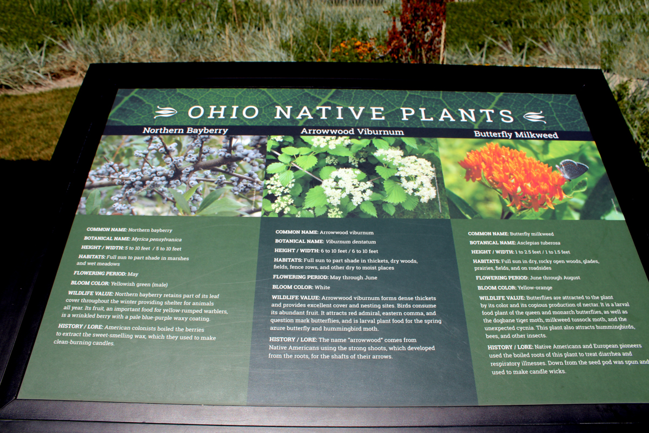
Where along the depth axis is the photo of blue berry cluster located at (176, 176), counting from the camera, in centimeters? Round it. It's 69 centimeters away.
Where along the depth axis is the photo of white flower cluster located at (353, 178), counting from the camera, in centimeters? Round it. It's 68 centimeters away.
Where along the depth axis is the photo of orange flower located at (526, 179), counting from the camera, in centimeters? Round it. It's 70 centimeters away.
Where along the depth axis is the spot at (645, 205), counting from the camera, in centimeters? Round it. It's 69 centimeters away.
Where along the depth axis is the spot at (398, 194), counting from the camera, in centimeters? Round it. It's 67 centimeters away.
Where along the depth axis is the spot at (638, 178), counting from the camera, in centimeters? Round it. It's 70 centimeters away.
